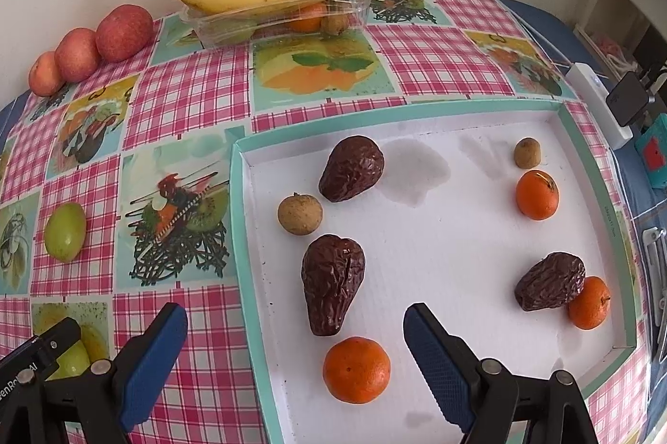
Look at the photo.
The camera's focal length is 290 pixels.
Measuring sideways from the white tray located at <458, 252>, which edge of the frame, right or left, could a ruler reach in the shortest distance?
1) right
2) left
1
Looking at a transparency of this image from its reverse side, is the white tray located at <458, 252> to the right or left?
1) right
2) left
2
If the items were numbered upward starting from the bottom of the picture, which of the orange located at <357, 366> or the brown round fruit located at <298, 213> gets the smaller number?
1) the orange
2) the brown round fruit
1
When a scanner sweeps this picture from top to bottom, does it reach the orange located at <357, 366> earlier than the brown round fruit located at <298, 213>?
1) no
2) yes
1
